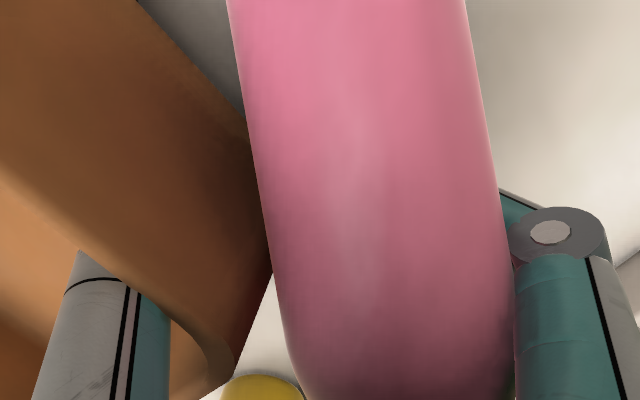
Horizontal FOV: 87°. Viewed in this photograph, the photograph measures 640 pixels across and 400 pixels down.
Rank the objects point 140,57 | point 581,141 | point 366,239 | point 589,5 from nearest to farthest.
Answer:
1. point 366,239
2. point 140,57
3. point 589,5
4. point 581,141

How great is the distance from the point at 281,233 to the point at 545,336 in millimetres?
50

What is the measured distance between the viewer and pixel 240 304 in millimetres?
77

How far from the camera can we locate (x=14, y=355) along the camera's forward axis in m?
0.203

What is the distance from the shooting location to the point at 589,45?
127 millimetres

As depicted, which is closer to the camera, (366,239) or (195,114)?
(366,239)

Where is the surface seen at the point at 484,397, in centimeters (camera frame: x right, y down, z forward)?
(2.9, 3.5, 6.0)

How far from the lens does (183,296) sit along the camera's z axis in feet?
0.216

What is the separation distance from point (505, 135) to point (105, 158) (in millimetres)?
147

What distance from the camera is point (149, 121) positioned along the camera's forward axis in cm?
8.4

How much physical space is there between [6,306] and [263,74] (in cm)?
24.4

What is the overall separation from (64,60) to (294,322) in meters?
0.075

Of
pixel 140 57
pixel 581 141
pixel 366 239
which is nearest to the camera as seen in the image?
pixel 366 239

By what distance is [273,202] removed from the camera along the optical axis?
0.229ft

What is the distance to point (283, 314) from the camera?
0.246ft

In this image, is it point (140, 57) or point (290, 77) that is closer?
point (290, 77)

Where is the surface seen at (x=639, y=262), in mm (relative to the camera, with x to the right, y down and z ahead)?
(158, 31, 167)

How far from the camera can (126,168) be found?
71mm

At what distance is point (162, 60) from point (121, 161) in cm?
4.6

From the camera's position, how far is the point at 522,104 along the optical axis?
0.139 metres

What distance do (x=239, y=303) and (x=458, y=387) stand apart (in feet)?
0.154

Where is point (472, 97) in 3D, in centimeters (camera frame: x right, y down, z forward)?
(3.0, -2.0, 6.5)
